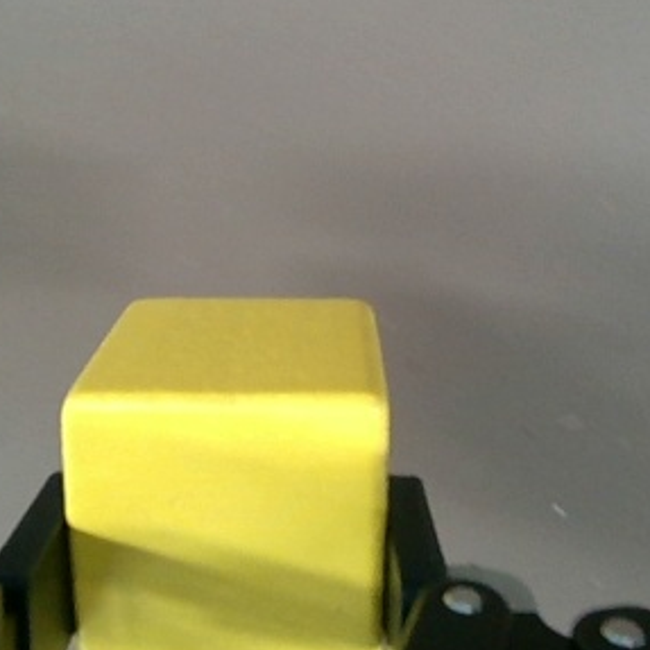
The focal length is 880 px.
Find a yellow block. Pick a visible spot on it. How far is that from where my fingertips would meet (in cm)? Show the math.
Where the fingertips would meet: pixel (239, 524), depth ≈ 16.4 cm
Yellow block: pixel (225, 422), depth ≈ 12.5 cm
Forward = object depth - fingertip depth = 12.5 - 16.4 = -3.9 cm
Right of the fingertips ≈ 0.0 cm
Down from the fingertips ≈ -2.9 cm
Straight-line distance = √(forward² + right² + down²) = √((-3.9)² + 0.0² + (-2.9)²) = 4.9 cm
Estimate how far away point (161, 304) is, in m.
0.175
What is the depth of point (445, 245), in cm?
31.4
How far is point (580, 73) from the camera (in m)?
0.295
